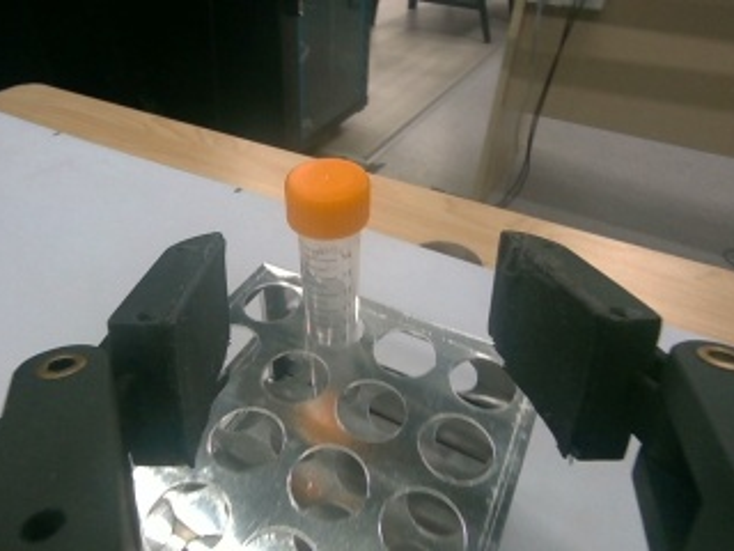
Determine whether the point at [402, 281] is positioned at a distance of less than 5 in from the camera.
Nope
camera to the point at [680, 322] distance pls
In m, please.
Approx. 0.302 m
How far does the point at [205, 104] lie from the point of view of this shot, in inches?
Approx. 54.1 in
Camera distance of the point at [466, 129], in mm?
Approx. 2137 mm
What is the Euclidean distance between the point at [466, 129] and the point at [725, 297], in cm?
Approx. 192.8 cm
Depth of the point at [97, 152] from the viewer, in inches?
Approx. 15.4 in
